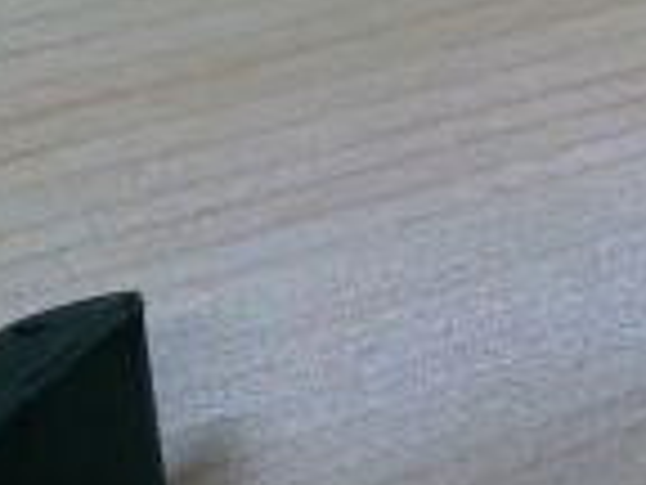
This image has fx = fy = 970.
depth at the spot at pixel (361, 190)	0.117 m
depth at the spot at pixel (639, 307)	0.105 m
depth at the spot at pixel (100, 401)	0.082 m
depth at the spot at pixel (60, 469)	0.076 m
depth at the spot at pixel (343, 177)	0.118 m
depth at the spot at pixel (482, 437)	0.100 m
